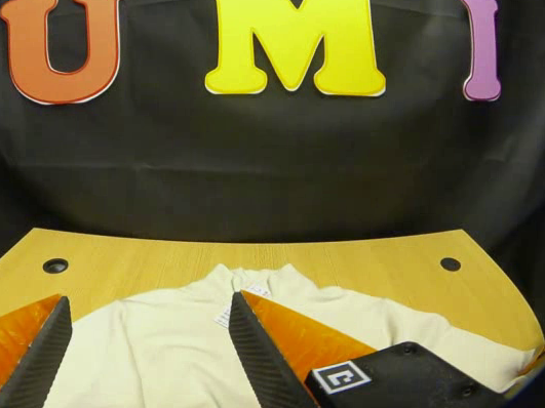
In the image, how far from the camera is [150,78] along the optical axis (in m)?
0.533

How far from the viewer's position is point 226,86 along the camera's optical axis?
54.7 cm

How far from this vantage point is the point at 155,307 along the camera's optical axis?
0.472 meters

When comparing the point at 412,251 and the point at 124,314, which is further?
the point at 412,251

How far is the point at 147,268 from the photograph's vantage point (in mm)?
577

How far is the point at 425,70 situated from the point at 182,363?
2.309ft

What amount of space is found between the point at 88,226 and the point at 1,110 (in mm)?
369

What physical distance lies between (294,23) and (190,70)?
0.218m

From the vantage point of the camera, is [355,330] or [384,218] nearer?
[355,330]

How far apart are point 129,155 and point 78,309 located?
0.346m

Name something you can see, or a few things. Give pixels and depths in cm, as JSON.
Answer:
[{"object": "white shirt", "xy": [157, 382], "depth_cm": 33.8}]

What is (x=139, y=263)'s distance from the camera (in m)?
0.583

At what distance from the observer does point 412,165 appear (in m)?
0.672

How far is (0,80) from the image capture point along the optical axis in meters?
0.477

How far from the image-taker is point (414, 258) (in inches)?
25.84

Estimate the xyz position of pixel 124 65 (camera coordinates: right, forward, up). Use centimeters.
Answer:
(-26.4, 51.9, 29.9)

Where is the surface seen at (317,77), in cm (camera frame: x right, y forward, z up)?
(9.5, 55.3, 24.9)
